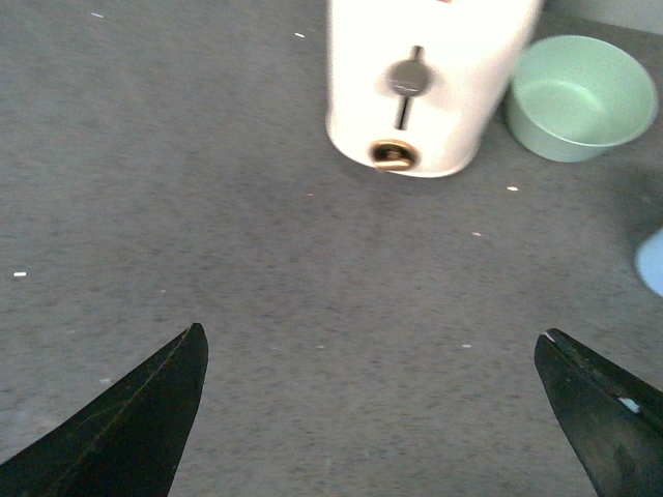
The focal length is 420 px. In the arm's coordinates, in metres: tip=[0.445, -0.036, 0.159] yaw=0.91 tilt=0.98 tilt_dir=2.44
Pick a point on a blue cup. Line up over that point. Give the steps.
Blue cup: at (652, 264)
Spot straight below the gripper: (320, 416)
Gap right in the picture ≈ 0.255 m
Gap up in the picture ≈ 0.111 m
Picture right, in the arm's axes = (cos(yaw), sin(yaw)) = (cos(0.91), sin(0.91)) = (0.614, 0.790)
Picture up, in the arm's axes = (-sin(yaw), cos(yaw)) = (-0.790, 0.614)
Move = gap right × picture right + gap up × picture up = 0.255 × (0.614, 0.790) + 0.111 × (-0.790, 0.614) = (0.069, 0.270) m
New position = tip + move = (0.445, -0.036) + (0.069, 0.270) = (0.514, 0.234) m
Distance to move = √(0.069² + 0.270²) = 0.279 m
Lined up already (within 0.02 m)? 0.279 ≥ 0.02, so no
